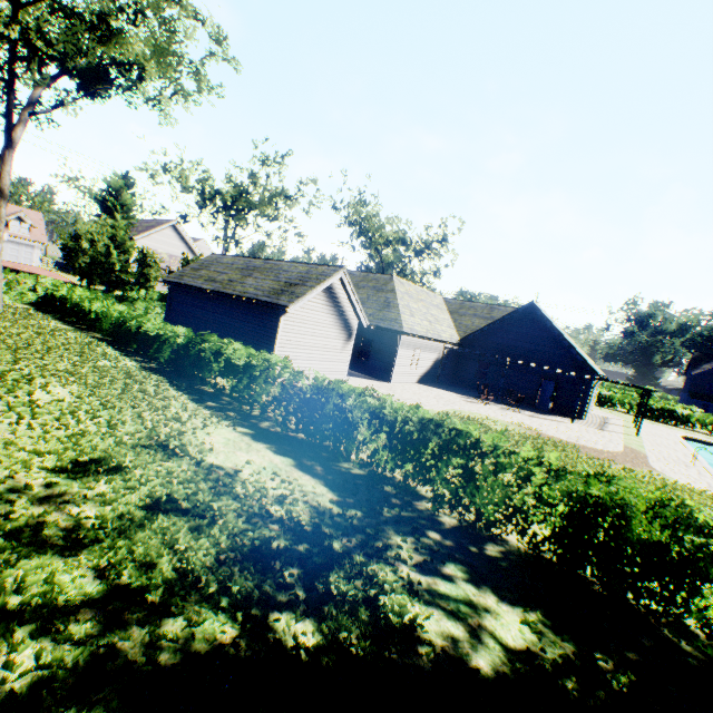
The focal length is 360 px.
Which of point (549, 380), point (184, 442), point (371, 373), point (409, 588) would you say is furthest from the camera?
point (549, 380)

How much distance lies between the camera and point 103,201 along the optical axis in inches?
1559

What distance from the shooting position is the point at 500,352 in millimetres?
28797

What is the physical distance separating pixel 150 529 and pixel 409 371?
71.1ft

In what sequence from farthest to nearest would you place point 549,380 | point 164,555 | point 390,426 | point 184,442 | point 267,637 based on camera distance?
point 549,380 > point 390,426 > point 184,442 > point 164,555 > point 267,637

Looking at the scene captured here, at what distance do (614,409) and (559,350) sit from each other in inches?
791

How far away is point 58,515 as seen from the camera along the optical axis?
3.98 m

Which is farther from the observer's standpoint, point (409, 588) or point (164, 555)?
point (409, 588)

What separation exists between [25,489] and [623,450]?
72.7 feet

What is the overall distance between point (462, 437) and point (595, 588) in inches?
116

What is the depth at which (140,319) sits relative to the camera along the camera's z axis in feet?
56.3

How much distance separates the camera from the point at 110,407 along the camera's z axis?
25.5 feet

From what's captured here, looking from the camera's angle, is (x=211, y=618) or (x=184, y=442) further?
(x=184, y=442)

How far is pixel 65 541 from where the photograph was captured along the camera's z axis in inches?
141

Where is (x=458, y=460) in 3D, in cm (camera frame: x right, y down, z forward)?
(222, 227, 777)

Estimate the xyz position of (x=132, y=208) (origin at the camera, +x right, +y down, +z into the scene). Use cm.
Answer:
(-2660, -1749, 4225)

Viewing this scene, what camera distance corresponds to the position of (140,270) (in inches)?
1572

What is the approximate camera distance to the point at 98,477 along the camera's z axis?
15.9 ft

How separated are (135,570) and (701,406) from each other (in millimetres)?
84700

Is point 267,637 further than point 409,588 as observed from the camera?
No

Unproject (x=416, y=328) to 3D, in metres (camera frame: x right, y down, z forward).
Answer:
(4.13, -1.97, 24.72)

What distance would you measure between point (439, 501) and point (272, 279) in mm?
13470

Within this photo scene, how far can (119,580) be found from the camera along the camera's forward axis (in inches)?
132
